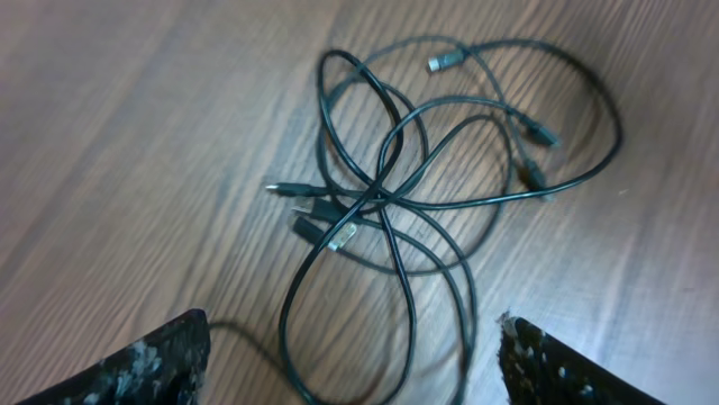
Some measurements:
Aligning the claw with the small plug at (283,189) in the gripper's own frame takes 5.4 cm to the left and 3.3 cm down.
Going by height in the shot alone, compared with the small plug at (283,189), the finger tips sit lower.
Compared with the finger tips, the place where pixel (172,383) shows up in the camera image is lower.
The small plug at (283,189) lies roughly 17.6 cm from the fingertips.
